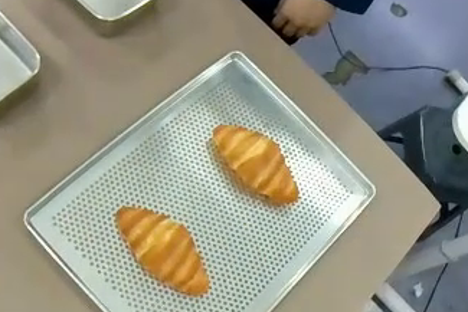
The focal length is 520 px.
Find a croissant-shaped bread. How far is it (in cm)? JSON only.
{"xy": [163, 245], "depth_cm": 61.8}
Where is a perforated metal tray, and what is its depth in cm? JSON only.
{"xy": [163, 168], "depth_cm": 69.4}
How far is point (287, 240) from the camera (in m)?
0.71
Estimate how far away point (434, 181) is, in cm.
138.1
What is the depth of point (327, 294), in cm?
70.7
